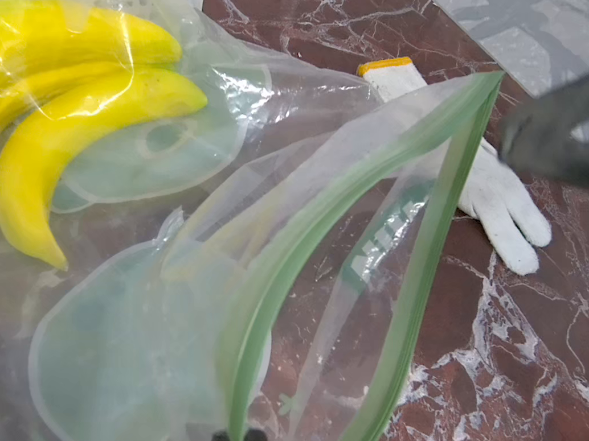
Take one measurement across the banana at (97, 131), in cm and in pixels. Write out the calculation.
Physical size ≈ 12.4 cm
Edges: (7, 238), (152, 68)
Apparent size = √((152 - 7)² + (238 - 68)²) = 223 px
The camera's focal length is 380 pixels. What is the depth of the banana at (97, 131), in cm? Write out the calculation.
Distance = focal length × physical size / apparent size = 380 × 12.4 / 223 = 21.1 cm
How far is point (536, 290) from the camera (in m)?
0.295
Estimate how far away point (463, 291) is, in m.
0.275
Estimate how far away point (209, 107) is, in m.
0.274
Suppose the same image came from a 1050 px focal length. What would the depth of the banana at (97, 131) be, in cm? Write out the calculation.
Distance = focal length × physical size / apparent size = 1050 × 12.4 / 223 = 58.4 cm
